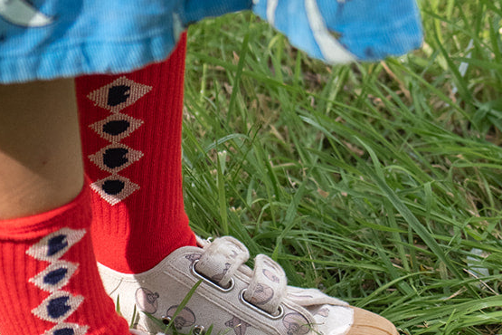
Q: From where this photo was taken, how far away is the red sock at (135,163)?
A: 85.7 centimetres.
